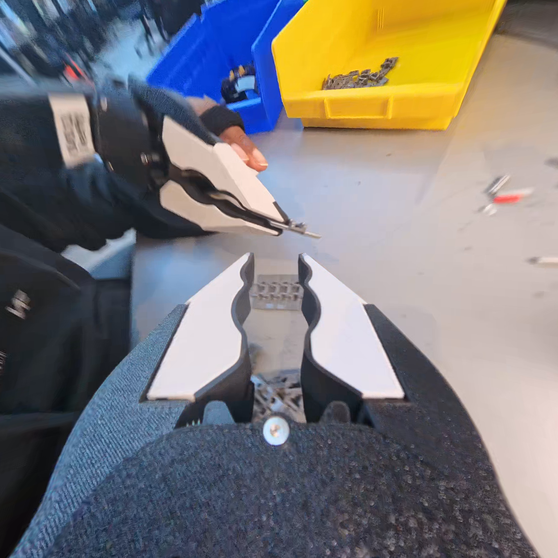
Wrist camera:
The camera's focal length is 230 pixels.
Prompt: Work out how far pixel (129, 46) is from the camera's viewpoint.
Response: Approx. 3.896 meters.

Prompt: Distance to pixel (371, 64) exceeds distance to pixel (518, 248) by how much?
Response: Approx. 0.183 meters.

Prompt: Am I right that pixel (6, 195) is closer to the camera than pixel (438, 336), or not?
Response: No.

Prompt: From this vantage point, how far off is pixel (45, 47)?
Response: Approx. 3.184 meters.

Prompt: Pixel (496, 216) — depth?
Response: Approx. 0.201 meters.

